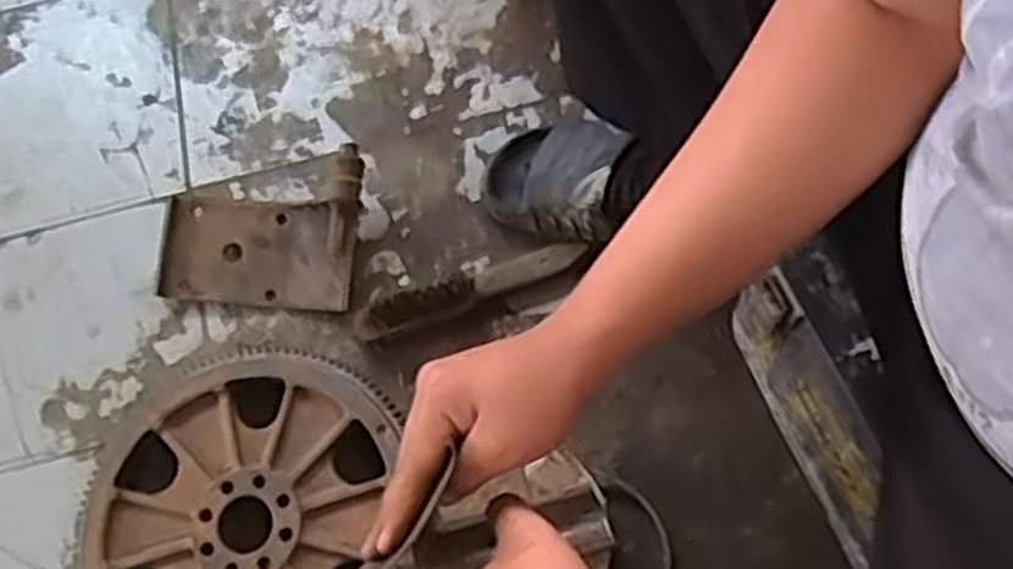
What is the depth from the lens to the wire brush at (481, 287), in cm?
91.8
